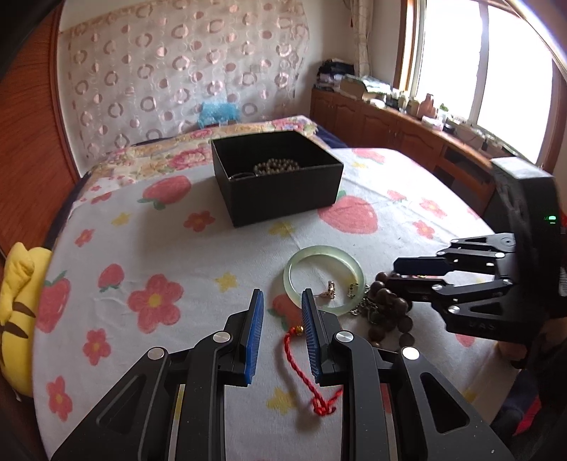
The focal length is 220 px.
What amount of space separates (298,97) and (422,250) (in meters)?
2.228

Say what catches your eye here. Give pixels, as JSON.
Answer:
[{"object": "cord", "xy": [298, 370]}]

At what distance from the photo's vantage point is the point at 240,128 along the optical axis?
1.226 meters

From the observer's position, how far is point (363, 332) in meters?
0.152

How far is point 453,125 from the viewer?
1.043 metres

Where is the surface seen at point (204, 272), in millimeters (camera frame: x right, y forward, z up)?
(-70, 185, -28)

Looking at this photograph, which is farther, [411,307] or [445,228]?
[445,228]

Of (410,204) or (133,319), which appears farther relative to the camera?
(410,204)

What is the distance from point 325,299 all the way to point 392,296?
5.5 cm

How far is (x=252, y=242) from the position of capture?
0.701 feet

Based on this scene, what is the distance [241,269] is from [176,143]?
1237 mm

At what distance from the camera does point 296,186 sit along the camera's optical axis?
0.219 m

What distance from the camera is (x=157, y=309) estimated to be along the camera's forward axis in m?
0.154

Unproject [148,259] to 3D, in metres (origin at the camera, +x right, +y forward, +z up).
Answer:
(-0.136, 0.189, -0.018)

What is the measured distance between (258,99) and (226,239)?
2.056 metres

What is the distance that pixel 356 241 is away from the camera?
0.222 m

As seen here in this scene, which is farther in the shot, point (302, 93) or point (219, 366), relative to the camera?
point (302, 93)

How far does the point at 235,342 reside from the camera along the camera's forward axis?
0.078 metres
